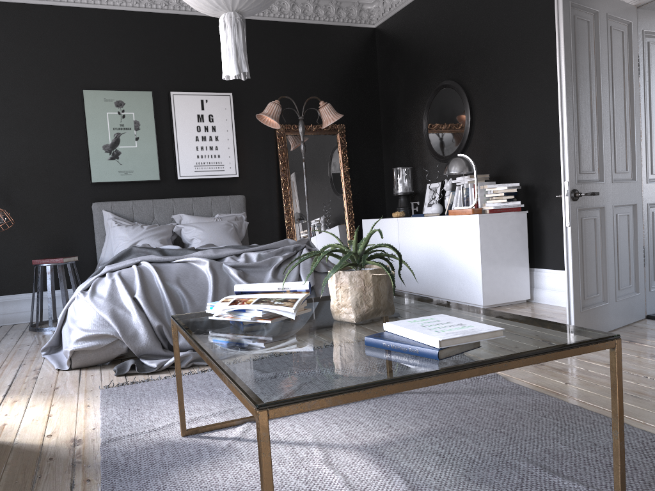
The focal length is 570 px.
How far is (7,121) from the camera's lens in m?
6.23

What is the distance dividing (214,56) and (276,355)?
6.20 meters

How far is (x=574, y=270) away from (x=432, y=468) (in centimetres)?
217

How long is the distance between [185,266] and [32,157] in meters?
3.07

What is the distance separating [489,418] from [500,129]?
3900mm

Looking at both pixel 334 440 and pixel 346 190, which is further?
pixel 346 190

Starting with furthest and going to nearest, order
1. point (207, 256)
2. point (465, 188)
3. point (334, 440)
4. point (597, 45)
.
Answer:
point (465, 188) → point (207, 256) → point (597, 45) → point (334, 440)

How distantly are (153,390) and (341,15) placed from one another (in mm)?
6044

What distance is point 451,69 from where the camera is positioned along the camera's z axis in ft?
20.9

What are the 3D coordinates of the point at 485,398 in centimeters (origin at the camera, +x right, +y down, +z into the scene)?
(79, 71, 282)

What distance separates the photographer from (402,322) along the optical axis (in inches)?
69.5

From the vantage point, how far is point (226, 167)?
23.4 ft

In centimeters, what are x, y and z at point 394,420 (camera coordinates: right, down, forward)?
(31, 75, 260)

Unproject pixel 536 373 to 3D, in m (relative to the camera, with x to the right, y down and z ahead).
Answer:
(1.18, 0.66, 3.20)

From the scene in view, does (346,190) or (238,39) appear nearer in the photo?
(238,39)

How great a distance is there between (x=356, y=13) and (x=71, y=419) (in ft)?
21.5

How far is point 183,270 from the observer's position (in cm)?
446

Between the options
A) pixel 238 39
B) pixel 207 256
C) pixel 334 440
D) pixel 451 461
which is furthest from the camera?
pixel 207 256

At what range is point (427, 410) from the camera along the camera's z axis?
271 cm

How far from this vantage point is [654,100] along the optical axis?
445 cm

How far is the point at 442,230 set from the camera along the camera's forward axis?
569cm

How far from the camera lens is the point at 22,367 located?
419 cm

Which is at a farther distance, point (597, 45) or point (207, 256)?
point (207, 256)
